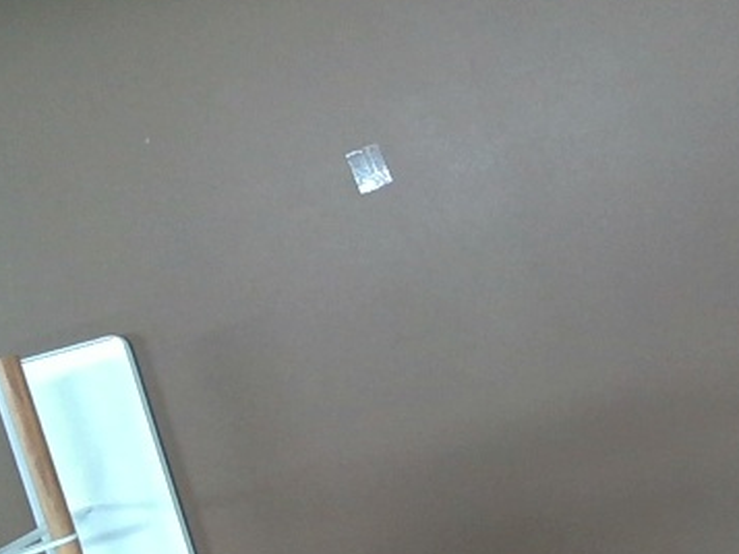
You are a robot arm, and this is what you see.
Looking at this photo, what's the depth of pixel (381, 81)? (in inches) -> about 22.9 in
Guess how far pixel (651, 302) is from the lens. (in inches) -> about 21.7 in
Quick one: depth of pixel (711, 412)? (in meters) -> about 0.545 m
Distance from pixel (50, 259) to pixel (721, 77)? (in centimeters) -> about 50.0 cm
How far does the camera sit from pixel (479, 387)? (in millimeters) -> about 572 mm
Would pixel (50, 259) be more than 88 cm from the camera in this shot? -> nope
